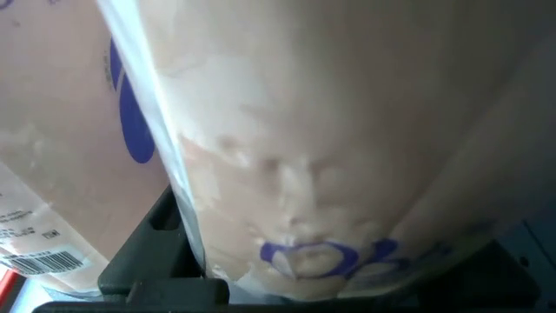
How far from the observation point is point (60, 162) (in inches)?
4.58

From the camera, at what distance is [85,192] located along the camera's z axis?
0.129 meters

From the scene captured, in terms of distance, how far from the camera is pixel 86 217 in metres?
0.132

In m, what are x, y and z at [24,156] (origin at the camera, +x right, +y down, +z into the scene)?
(-0.092, -0.001, 0.104)

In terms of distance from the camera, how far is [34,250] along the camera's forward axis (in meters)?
0.128

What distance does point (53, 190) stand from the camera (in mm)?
116

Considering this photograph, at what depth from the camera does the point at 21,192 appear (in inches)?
4.23

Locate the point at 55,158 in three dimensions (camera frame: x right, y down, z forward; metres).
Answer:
(-0.089, 0.000, 0.114)

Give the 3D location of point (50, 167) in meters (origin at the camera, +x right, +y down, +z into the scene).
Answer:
(-0.090, 0.004, 0.113)

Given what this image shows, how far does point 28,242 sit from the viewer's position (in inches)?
4.84

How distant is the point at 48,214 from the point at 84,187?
16 millimetres

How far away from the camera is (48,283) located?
0.155 meters

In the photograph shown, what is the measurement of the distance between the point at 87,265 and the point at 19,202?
53 mm

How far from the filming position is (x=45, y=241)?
4.98 inches
